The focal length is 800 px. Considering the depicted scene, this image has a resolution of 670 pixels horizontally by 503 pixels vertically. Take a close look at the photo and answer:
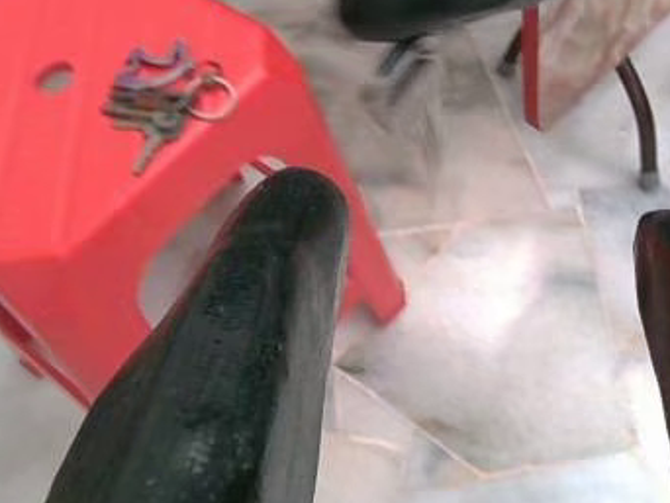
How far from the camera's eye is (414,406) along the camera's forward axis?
909 millimetres

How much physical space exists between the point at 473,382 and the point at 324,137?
0.367m

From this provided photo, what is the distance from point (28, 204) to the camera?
57.4cm

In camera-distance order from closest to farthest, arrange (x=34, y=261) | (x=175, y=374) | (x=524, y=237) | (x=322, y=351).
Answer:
(x=175, y=374)
(x=322, y=351)
(x=34, y=261)
(x=524, y=237)

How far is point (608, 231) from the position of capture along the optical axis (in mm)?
972

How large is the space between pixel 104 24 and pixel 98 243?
20.4cm

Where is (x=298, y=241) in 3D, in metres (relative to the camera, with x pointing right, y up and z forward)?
(-0.003, 0.001, 0.079)

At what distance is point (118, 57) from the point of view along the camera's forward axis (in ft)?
2.082

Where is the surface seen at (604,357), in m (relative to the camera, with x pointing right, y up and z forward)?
(0.306, -0.121, 0.894)

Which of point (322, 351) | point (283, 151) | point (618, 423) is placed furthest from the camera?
point (618, 423)

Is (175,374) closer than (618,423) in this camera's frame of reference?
Yes

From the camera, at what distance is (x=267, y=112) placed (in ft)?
2.030

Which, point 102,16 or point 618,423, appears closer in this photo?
point 102,16

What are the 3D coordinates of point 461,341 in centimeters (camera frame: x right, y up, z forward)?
(14.8, -10.5, 93.8)

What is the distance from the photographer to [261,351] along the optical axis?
2.57 inches

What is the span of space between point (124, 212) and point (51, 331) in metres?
0.096

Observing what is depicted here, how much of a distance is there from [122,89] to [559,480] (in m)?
0.583

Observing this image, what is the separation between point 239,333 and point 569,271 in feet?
3.073

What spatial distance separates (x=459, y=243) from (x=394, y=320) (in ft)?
0.426

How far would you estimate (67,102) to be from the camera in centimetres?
61.7

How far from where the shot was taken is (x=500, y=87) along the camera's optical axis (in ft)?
3.670

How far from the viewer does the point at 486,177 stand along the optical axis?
3.425 feet

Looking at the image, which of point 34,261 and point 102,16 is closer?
point 34,261
